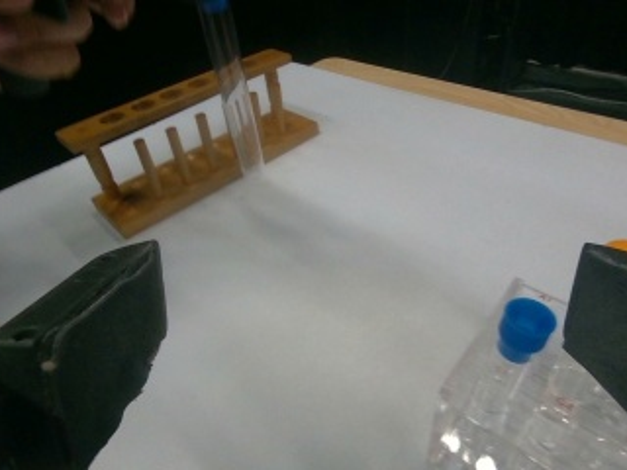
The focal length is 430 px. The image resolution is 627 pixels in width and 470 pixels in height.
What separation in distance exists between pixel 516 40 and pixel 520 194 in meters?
1.521

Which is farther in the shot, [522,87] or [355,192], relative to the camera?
[522,87]

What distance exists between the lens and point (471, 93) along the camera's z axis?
1.903 feet

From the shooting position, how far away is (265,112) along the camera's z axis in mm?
549

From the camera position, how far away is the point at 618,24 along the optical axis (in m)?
1.775

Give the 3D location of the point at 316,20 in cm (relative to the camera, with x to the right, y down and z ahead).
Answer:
(0.9, -63.0, 124.6)

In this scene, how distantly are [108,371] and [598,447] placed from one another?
168mm

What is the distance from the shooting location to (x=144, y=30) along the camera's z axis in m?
0.992

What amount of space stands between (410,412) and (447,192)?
212mm

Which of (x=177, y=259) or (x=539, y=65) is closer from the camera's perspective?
(x=177, y=259)

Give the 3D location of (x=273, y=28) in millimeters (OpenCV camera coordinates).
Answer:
(-109, -564, 1160)

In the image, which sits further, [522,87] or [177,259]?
[522,87]

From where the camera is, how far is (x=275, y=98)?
46.4 centimetres

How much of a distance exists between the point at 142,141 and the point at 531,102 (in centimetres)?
47.0

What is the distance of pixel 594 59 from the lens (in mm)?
1903

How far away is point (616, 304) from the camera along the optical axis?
0.233ft

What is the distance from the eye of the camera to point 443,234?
34.4cm
